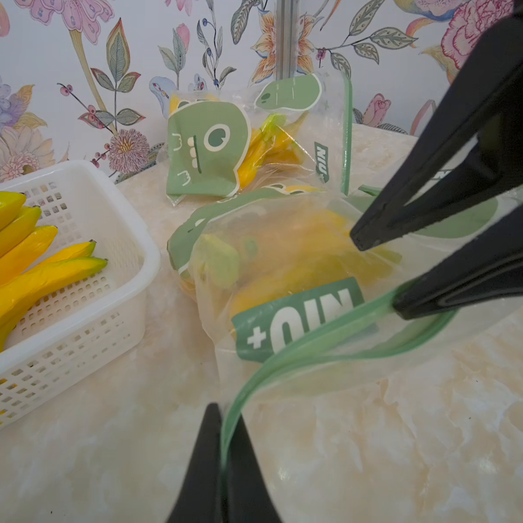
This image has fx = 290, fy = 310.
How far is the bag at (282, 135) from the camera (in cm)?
44.6
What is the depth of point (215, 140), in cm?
43.7
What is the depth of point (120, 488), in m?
0.219
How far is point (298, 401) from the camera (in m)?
0.248
